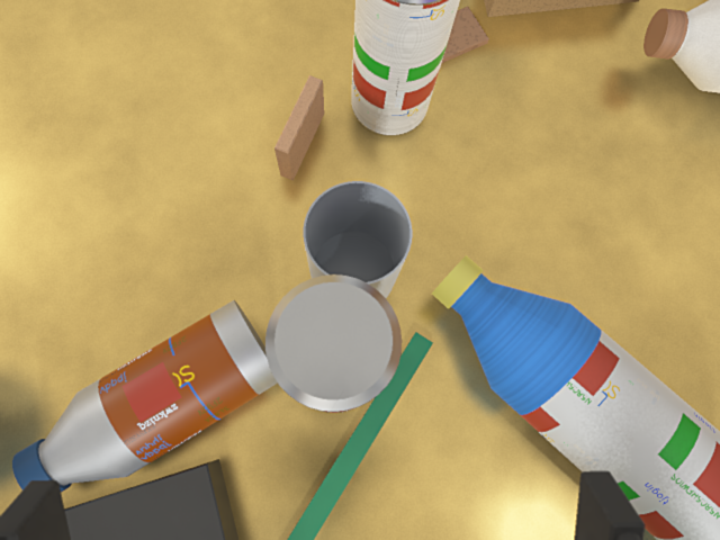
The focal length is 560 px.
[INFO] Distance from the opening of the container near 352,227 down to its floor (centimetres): 7.8
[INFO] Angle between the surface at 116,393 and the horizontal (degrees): 23
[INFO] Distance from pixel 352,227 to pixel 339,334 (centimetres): 15.1
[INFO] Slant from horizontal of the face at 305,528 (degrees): 0
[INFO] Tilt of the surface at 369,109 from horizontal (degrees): 90
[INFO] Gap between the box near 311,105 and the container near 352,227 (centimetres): 4.6
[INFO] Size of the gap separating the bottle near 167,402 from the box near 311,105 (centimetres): 9.1
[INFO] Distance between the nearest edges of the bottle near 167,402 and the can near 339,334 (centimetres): 0.4
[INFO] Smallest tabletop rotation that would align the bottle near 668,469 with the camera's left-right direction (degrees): 43
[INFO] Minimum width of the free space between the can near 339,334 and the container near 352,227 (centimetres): 0.8
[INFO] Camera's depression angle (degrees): 75
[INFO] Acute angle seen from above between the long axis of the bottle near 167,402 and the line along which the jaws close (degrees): 31
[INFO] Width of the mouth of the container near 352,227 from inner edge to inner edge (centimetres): 5.3
